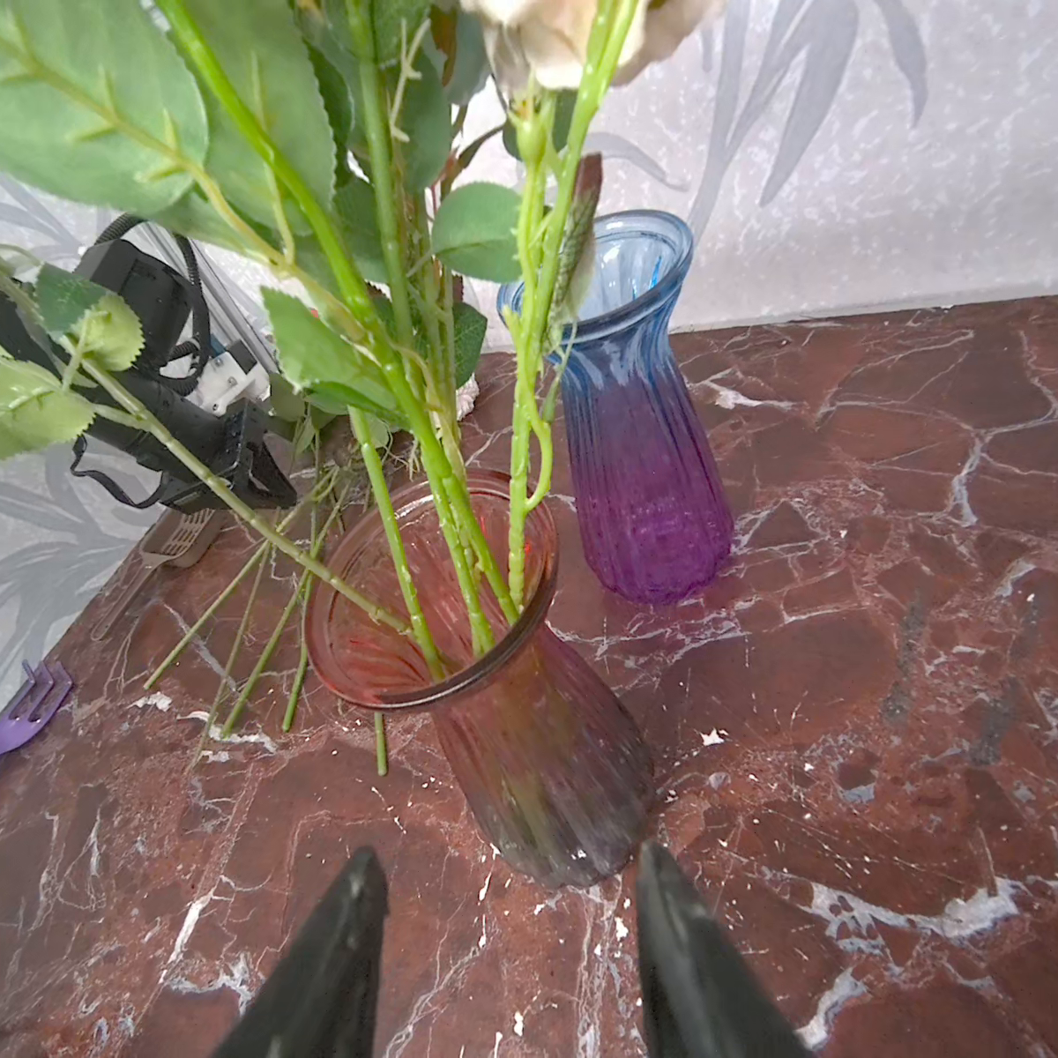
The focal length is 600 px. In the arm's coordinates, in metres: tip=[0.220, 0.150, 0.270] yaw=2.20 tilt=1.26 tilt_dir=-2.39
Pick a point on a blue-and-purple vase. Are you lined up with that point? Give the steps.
Blue-and-purple vase: at (639, 438)
Going straight down, the gripper lands at: (704, 1050)
Offset right in the image ≈ 0.040 m, ignoring height (the point only appears left of the landing spot because of the viewpoint)
Offset up in the image ≈ 0.240 m
Image right, in the arm's axes = (cos(yaw), sin(yaw)) = (cos(2.20), sin(2.20)) = (-0.589, 0.808)
Image up, in the arm's axes = (-sin(yaw), cos(yaw)) = (-0.808, -0.589)
Move = offset right × image right + offset up × image up = 0.040 × (-0.589, 0.808) + 0.240 × (-0.808, -0.589) = (-0.217, -0.109) m
New position = tip + move = (0.220, 0.150) + (-0.217, -0.109) = (0.003, 0.041) m
Length of the move = √((-0.217)² + (-0.109)²) = 0.243 m
Lined up (within 0.02 m)? 0.243 ≥ 0.02, so no
